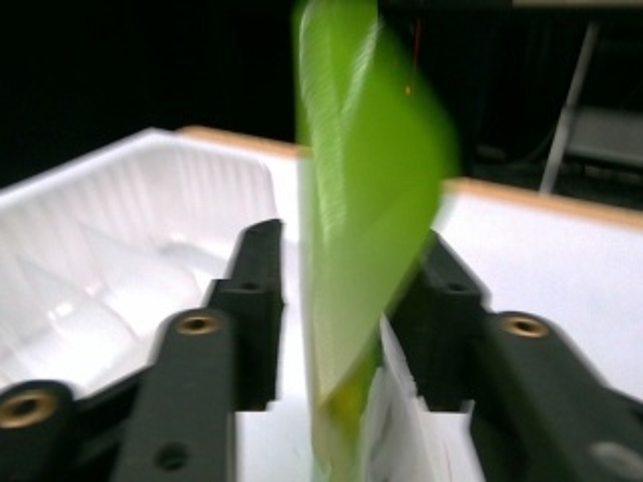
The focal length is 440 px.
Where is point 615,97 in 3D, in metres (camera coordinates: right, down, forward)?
(0.921, -0.451, 1.415)

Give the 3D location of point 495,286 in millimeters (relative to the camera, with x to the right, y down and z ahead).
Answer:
(127, 33, 328)

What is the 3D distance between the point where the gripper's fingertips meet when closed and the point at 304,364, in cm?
17.0

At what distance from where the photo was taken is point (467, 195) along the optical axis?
44.0cm

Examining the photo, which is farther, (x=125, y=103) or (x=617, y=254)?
(x=125, y=103)

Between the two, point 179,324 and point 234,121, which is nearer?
point 179,324

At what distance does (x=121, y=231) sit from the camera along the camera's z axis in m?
0.349

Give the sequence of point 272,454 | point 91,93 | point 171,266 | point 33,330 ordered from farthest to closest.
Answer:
point 91,93 > point 33,330 > point 171,266 > point 272,454

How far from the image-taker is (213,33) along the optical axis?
4.542 ft

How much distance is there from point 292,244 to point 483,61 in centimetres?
128.3

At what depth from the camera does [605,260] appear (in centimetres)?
34.9

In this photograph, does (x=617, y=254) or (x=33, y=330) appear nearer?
(x=33, y=330)

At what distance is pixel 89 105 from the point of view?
47.53 inches

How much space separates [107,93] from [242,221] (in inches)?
44.87

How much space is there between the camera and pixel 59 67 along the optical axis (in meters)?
1.112

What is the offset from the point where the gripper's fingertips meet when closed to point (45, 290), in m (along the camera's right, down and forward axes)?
(-0.195, 0.028, 0.181)

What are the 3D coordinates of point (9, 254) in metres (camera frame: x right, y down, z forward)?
(-0.209, 0.009, 0.278)

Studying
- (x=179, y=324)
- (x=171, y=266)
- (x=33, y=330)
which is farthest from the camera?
(x=33, y=330)

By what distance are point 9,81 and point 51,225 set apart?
1009mm

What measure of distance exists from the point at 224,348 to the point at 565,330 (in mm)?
286

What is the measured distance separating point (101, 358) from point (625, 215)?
44.4cm

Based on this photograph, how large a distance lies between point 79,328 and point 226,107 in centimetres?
134.5

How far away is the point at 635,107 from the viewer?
4.635 ft

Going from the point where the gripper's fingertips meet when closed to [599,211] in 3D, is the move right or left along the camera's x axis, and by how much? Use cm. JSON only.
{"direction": "right", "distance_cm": 24.8}

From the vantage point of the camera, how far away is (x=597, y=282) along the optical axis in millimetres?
328

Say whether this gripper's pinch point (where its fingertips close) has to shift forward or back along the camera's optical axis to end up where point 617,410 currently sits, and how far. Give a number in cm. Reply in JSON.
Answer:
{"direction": "back", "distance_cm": 5.7}

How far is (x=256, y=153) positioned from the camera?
21.97 inches
